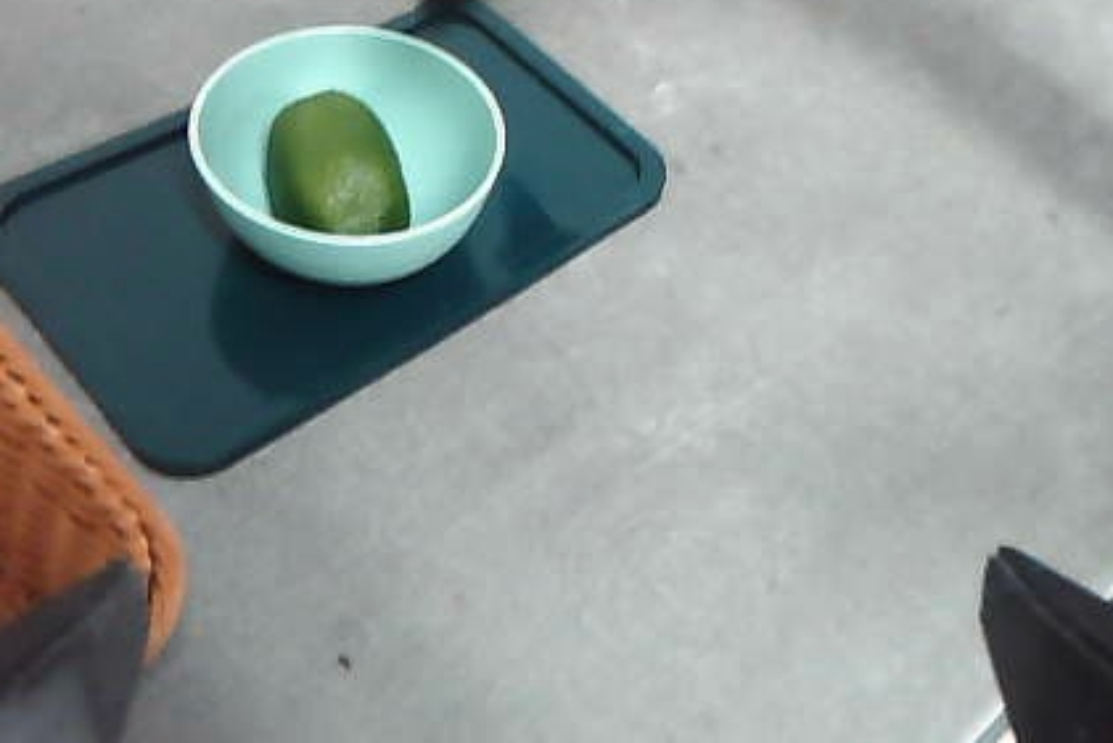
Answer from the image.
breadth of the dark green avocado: 51 millimeters
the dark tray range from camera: 540 millimeters
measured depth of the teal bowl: 500 millimeters
